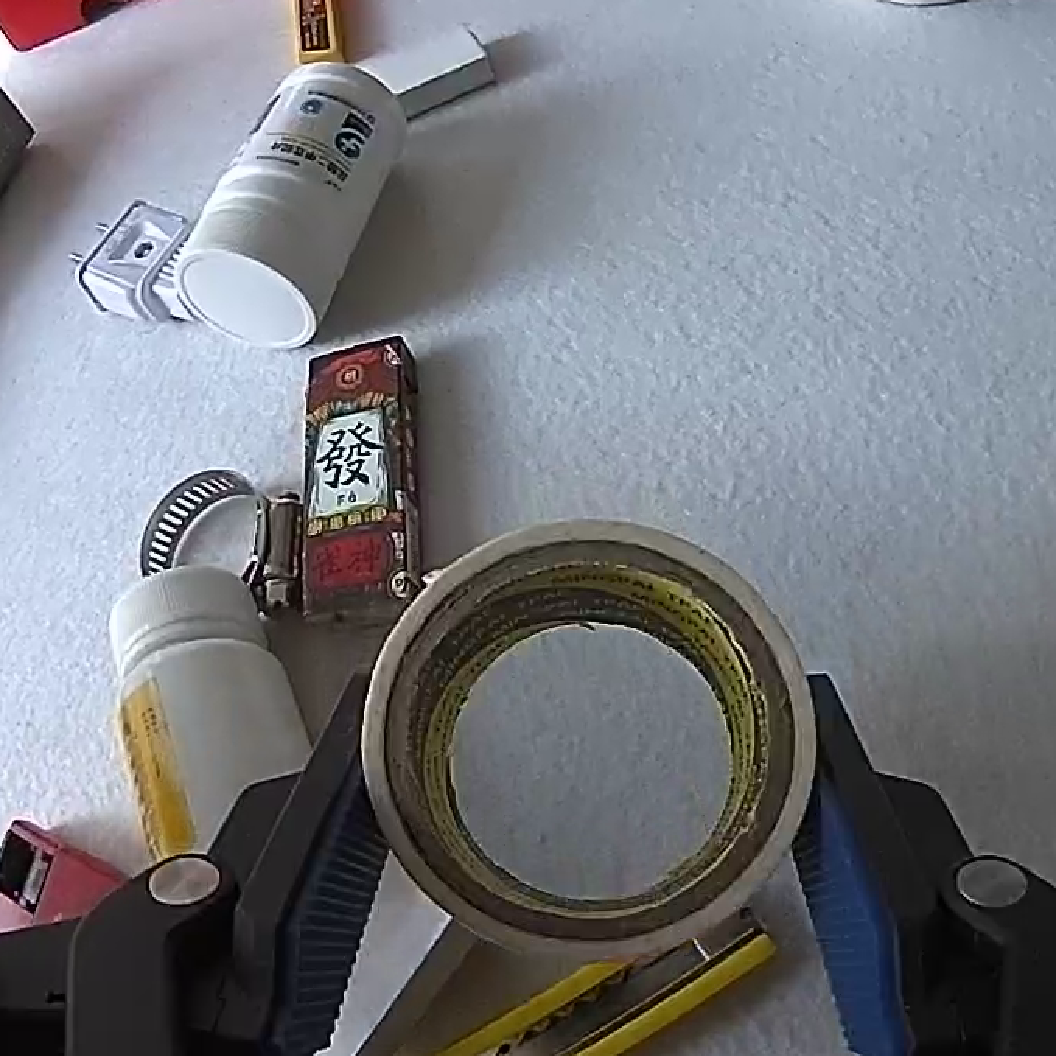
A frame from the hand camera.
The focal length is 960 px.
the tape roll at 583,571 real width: 48 mm
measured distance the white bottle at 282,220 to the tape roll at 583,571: 142 mm
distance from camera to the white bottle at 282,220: 209 mm
